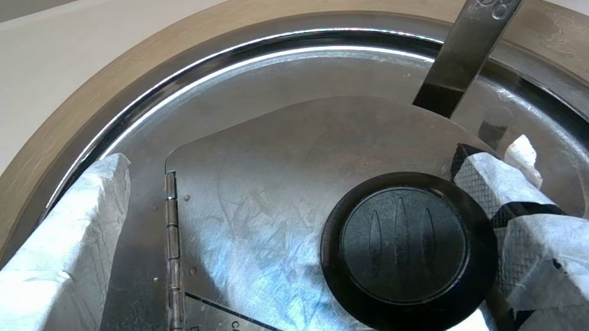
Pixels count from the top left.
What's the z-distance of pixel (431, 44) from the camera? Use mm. It's roughly 177 millimeters from the lens.
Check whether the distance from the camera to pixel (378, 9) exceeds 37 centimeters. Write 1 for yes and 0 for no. 0
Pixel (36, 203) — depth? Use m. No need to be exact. That's 0.17 meters.
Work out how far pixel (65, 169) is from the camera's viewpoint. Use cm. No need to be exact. 17 centimeters from the camera.
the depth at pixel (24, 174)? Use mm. 175 millimeters from the camera.
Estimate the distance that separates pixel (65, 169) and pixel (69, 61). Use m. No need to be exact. I get 0.07 meters.
